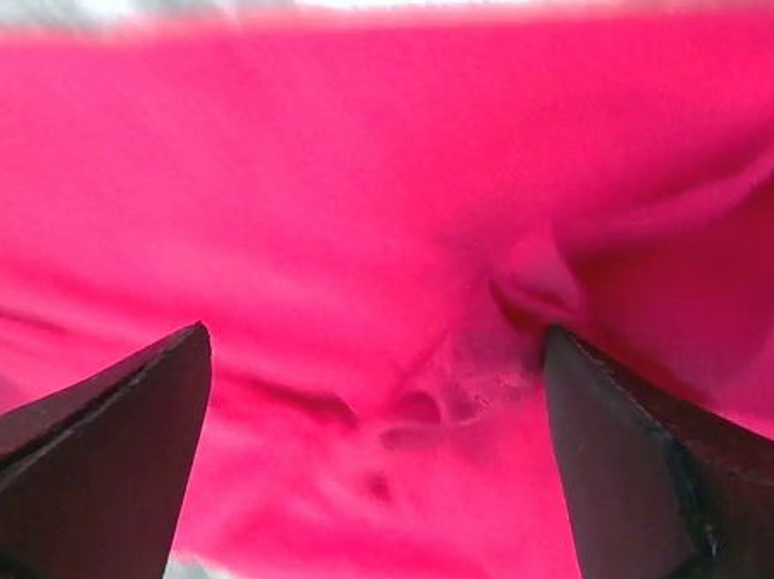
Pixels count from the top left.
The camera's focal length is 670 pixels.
Please estimate the fingertips' distance from the magenta cloth at (x=375, y=198). Answer: 4.2 centimetres
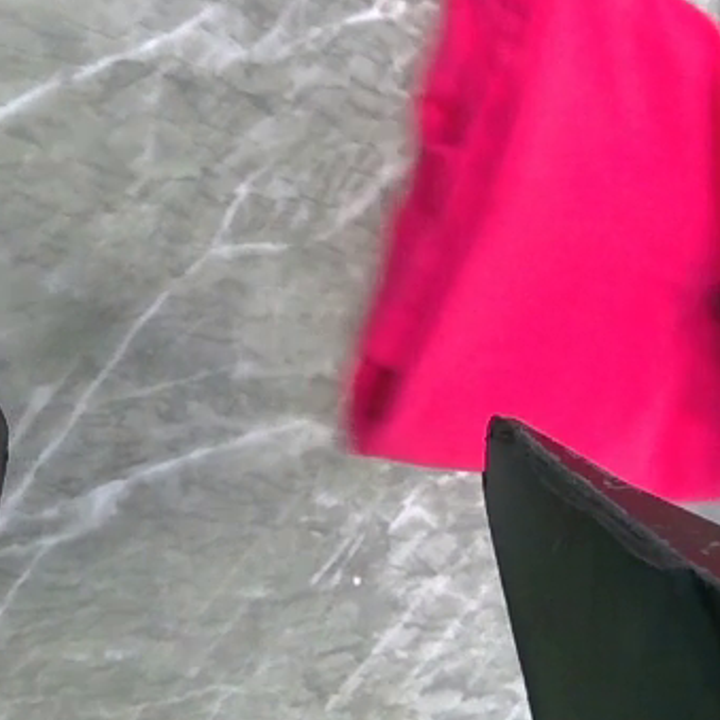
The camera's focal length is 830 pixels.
Please estimate the fingertips' distance from the magenta cloth at (x=614, y=166). Answer: 26.2 centimetres
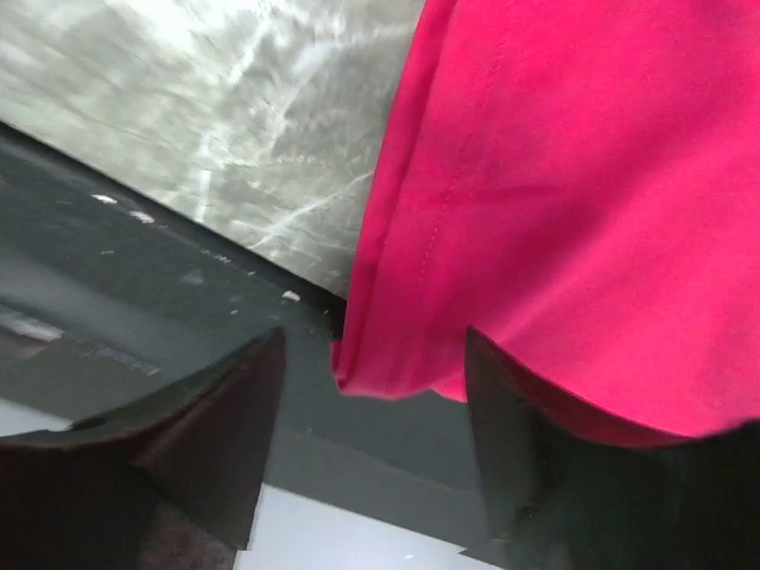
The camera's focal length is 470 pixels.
Please estimate the fingertips' distance from the magenta cloth at (x=563, y=207). Answer: 7.1 centimetres
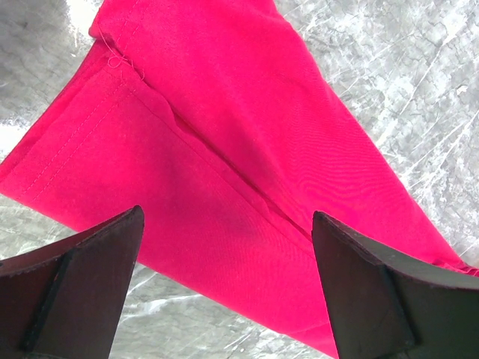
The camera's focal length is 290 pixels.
Please estimate the fingertips' distance from the magenta cloth at (x=198, y=115). Answer: 8.3 centimetres
